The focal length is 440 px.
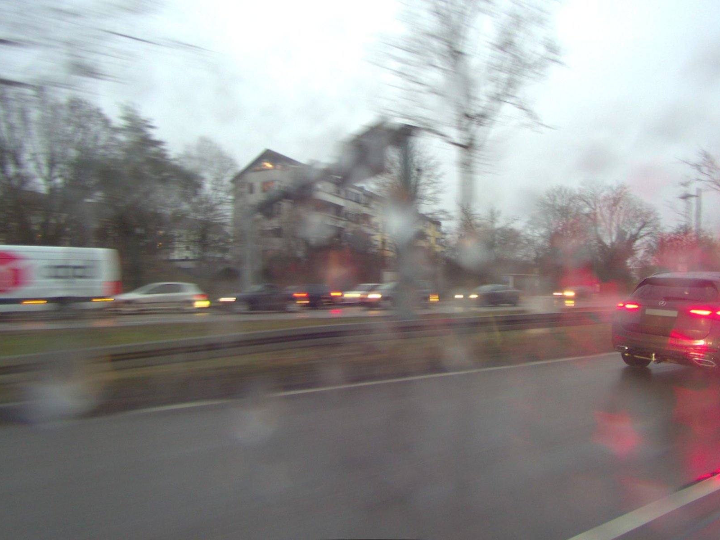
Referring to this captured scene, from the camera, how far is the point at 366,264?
139 ft

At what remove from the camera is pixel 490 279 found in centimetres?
4748

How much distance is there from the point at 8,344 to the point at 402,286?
31.5 ft

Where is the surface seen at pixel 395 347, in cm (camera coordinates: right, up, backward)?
(72, -150, -894)

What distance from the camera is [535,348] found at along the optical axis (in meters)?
8.43

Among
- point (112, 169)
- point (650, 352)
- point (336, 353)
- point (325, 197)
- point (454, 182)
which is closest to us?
point (650, 352)

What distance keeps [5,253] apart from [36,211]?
19.7 meters

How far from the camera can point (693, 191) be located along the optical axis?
937 inches

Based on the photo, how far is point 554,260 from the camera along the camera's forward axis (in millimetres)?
53847

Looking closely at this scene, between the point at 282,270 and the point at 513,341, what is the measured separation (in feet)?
130

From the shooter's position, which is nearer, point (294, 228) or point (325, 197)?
point (294, 228)

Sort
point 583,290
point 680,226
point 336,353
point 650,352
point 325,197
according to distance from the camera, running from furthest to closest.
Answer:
point 325,197, point 680,226, point 336,353, point 583,290, point 650,352

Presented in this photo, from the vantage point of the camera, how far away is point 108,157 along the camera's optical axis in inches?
1153

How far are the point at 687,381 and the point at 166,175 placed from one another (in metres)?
35.1

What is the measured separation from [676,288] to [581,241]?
49.4 metres

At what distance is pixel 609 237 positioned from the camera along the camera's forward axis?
193 feet

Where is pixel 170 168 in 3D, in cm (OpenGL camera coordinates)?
(-1469, 754, -3501)

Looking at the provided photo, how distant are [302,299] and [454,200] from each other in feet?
34.1

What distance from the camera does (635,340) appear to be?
19.7 feet

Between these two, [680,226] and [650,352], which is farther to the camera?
[680,226]

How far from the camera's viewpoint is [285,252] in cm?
4558

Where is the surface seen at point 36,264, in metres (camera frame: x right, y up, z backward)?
(-11.67, 0.18, -16.44)

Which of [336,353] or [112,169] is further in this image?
[112,169]
